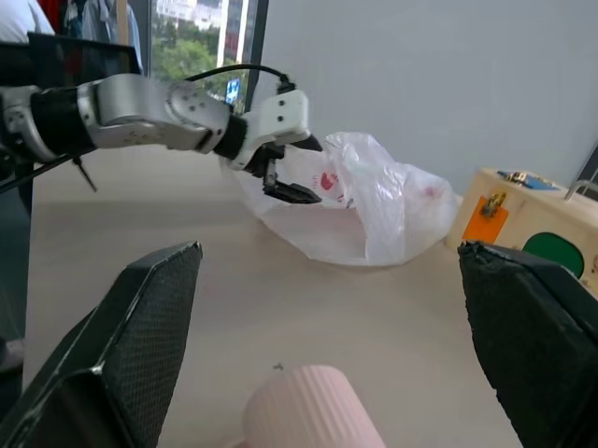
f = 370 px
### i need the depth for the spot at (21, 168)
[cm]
About 33.0 centimeters.

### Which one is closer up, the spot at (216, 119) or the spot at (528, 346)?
The spot at (528, 346).

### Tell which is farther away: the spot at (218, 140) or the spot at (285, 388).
The spot at (218, 140).

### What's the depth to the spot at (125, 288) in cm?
About 6.8 centimeters.

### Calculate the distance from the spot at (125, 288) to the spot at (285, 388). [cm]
About 16.3 centimeters.

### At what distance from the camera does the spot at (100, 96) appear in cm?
About 32.0 centimeters.

